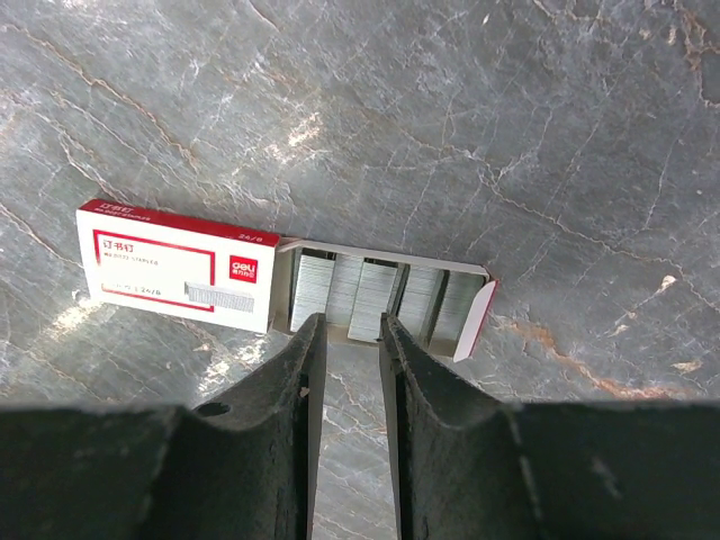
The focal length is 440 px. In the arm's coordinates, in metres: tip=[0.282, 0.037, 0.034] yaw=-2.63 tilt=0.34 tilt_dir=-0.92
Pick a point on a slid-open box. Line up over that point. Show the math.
Slid-open box: at (165, 263)
Where the gripper would land: (354, 293)
Offset right in the image ≈ -0.066 m
Offset up in the image ≈ 0.015 m
Image right, in the arm's axes = (cos(yaw), sin(yaw)) = (cos(-2.63), sin(-2.63)) = (-0.872, -0.490)
Image up, in the arm's axes = (-sin(yaw), cos(yaw)) = (0.490, -0.872)
Move = offset right × image right + offset up × image up = -0.066 × (-0.872, -0.490) + 0.015 × (0.490, -0.872) = (0.065, 0.019) m
Target = tip + move = (0.282, 0.037) + (0.065, 0.019) = (0.347, 0.056) m
Length of the move = √(0.065² + 0.019²) = 0.068 m
Lined up before moving (within 0.02 m)? 0.068 ≥ 0.02, so no
